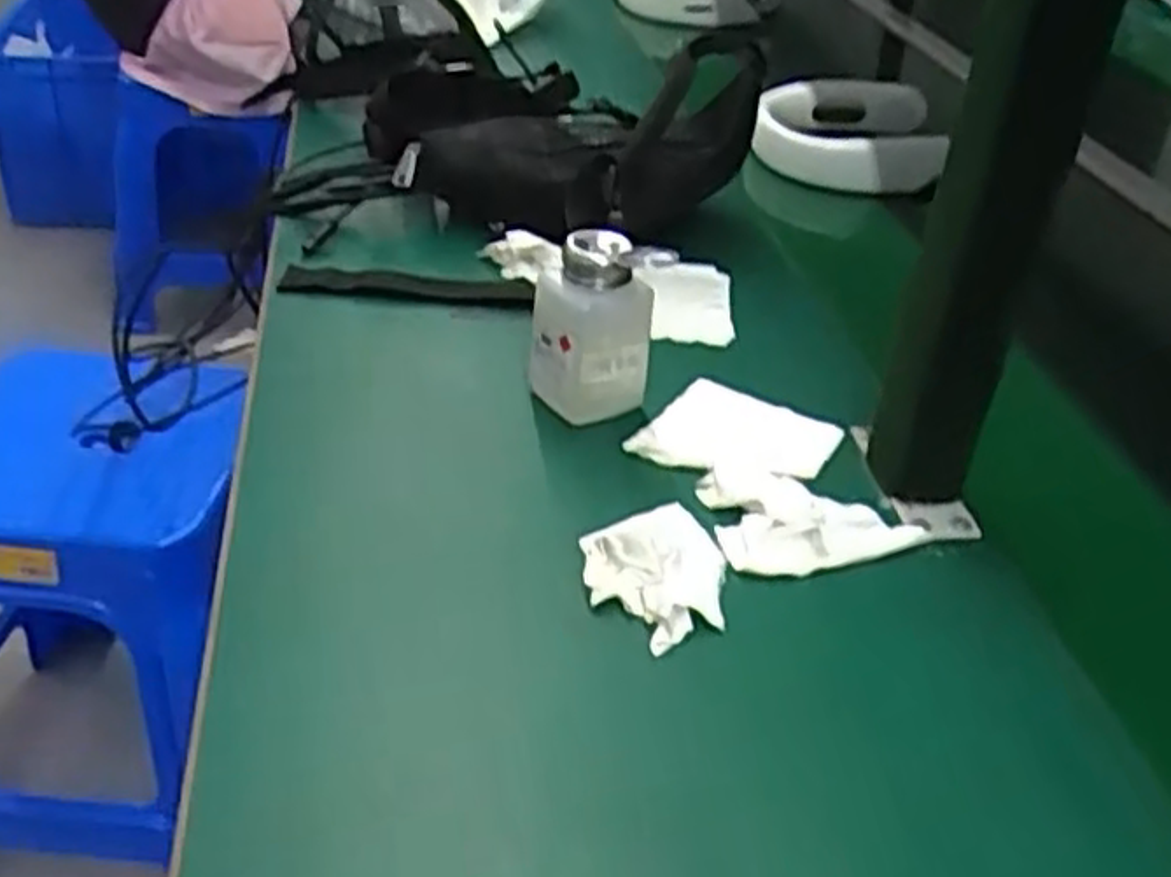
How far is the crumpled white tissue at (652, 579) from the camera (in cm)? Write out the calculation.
Edges: (591, 607), (723, 554)
Real size: about 6.7 cm
Apparent size = sqrt((723 - 591)^2 + (607 - 554)^2) = 142 px
Focal length: about 1120 px
Depth = focal length * real size / apparent size = 1120 * 6.7 / 142 = 52.8 cm
